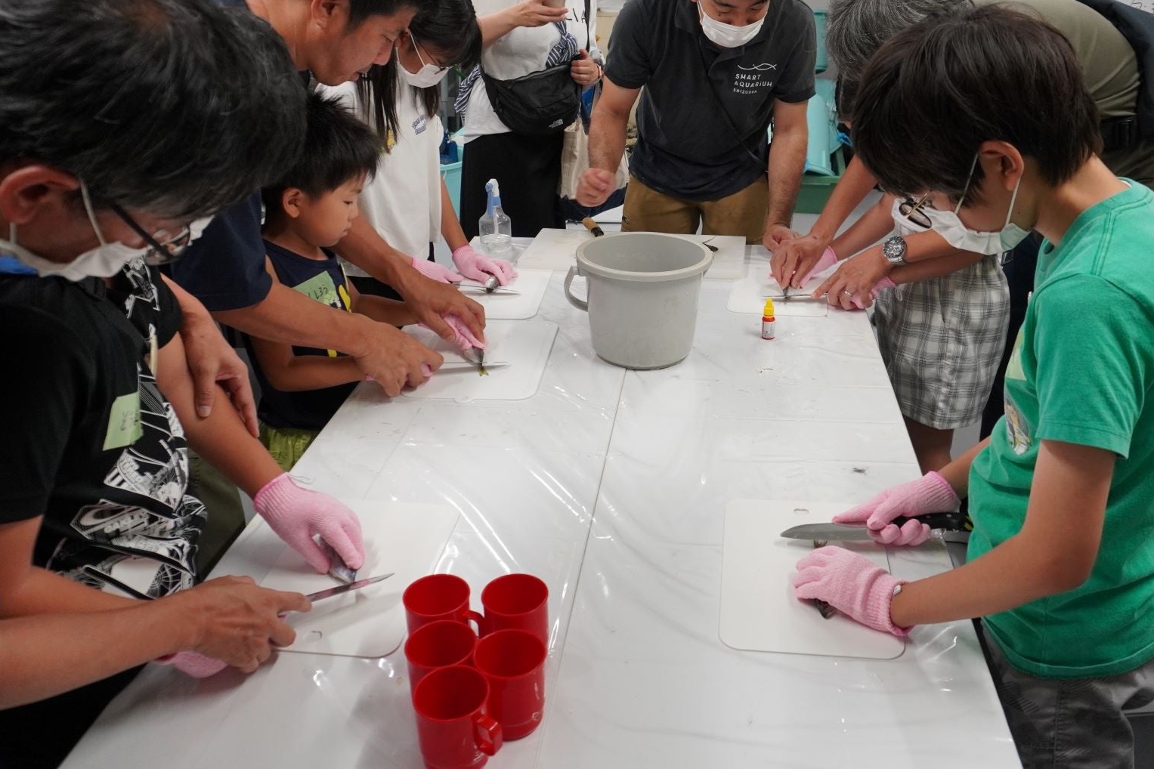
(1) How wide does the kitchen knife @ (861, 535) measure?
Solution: around 0.03 metres
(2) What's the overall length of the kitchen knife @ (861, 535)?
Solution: around 0.23 metres
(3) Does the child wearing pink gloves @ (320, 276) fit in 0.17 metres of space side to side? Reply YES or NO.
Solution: NO
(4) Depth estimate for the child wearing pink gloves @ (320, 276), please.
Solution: around 1.84 metres
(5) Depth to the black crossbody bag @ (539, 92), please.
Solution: around 2.88 metres
